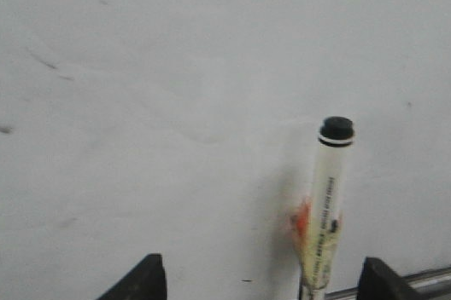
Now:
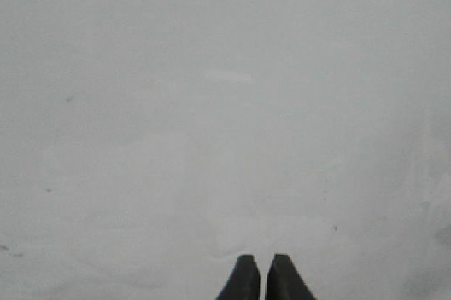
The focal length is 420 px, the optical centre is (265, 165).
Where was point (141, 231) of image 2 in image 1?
[200, 72]
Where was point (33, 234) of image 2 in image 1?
[84, 56]
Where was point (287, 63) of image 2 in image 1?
out of view
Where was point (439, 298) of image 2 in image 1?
out of view
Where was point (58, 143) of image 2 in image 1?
out of view
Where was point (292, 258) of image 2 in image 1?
[359, 130]
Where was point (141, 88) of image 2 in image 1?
out of view
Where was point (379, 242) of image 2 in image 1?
out of view
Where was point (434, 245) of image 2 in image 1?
out of view
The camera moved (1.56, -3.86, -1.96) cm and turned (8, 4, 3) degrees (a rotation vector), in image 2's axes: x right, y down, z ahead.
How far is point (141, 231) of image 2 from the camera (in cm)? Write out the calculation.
Match in image 1: (200, 72)
Lens distortion: small
Without the rotation = (200, 72) rotated by (-8, -4, -3) degrees = (168, 135)
Shift in y = 135 − 231 = -96 px
Pixels from centre = 135 − 165 = -30 px
Depth = (focal length × move down − pixels from centre × move ahead) ÷ shift = (420 × (-3.86) − (-30) × (-1.96)) ÷ (-96) = (-1621.2 − 58.8) ÷ (-96) = -1680 ÷ (-96) = 17.5 cm
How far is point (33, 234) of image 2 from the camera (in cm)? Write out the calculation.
Match in image 1: (84, 56)
Lens distortion: small
Without the rotation = (84, 56) rotated by (-8, -4, -3) degrees = (49, 125)
Shift in y = 125 − 234 = -109 px
Pixels from centre = 125 − 165 = -40 px
Depth = (focal length × move down − pixels from centre × move ahead) ÷ shift = (420 × (-3.86) − (-40) × (-1.96)) ÷ (-109) = (-1621.2 − 78.4) ÷ (-109) = -1699.6 ÷ (-109) = 15.6 cm
